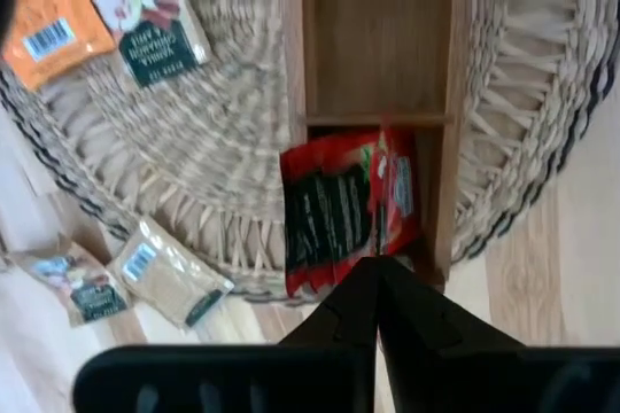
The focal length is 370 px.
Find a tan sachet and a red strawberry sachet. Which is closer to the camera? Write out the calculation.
Tan sachet: at (170, 279), depth ≈ 26.4 cm
Red strawberry sachet: at (348, 172), depth ≈ 16.8 cm
Depths: 16.8 < 26.4
Answer: red strawberry sachet
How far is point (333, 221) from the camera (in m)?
0.167
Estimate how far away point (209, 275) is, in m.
0.260
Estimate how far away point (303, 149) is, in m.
0.159
